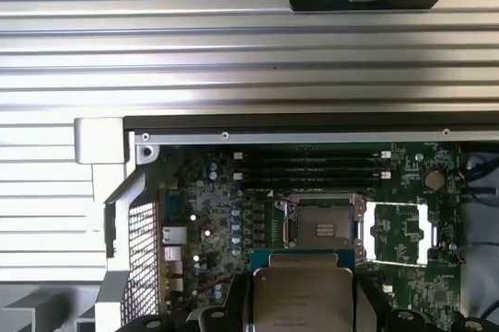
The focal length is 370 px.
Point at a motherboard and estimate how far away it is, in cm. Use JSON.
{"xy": [377, 200], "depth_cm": 37.6}
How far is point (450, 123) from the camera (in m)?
0.23
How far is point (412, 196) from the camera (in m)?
0.38
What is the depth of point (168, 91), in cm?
39.5
